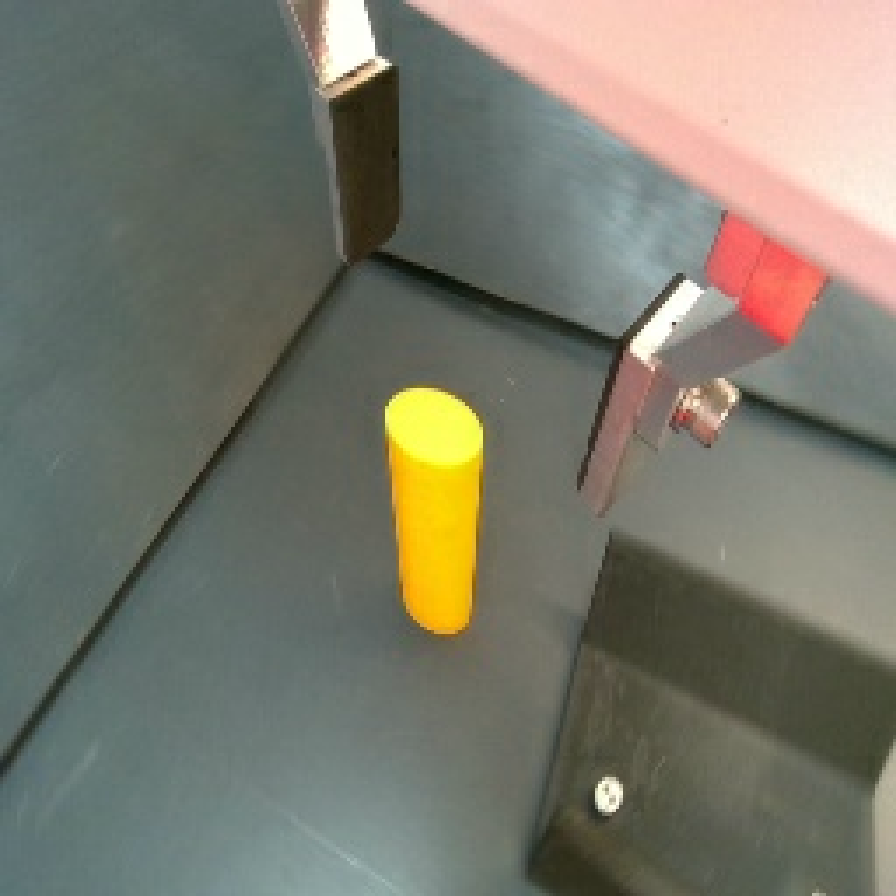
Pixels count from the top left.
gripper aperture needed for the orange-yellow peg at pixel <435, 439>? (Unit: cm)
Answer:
Roughly 3.0 cm.
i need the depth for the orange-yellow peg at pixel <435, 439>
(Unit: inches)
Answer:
It's roughly 7.2 in from the lens.
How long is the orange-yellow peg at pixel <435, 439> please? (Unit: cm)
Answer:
I make the orange-yellow peg at pixel <435, 439> about 9.8 cm.
